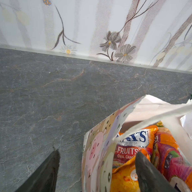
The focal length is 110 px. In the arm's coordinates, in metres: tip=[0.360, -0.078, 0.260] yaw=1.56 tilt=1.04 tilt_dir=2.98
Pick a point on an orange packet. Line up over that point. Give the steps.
Orange packet: at (123, 179)
Going straight down, the gripper lands at: (75, 163)
Offset right in the picture ≈ 0.045 m
Offset up in the picture ≈ -0.020 m
Picture right, in the arm's axes = (cos(yaw), sin(yaw)) = (cos(1.56), sin(1.56)) = (0.011, 1.000)
Picture up, in the arm's axes = (-sin(yaw), cos(yaw)) = (-1.000, 0.011)
Move = offset right · picture right + offset up · picture up = 0.045 · (0.011, 1.000) + (-0.020) · (-1.000, 0.011) = (0.020, 0.045) m
Target = tip + move = (0.360, -0.078) + (0.020, 0.045) = (0.380, -0.033) m
Length of the move = √(0.020² + 0.045²) = 0.049 m
Lined up to begin with (within 0.02 m)? 0.049 ≥ 0.02, so no
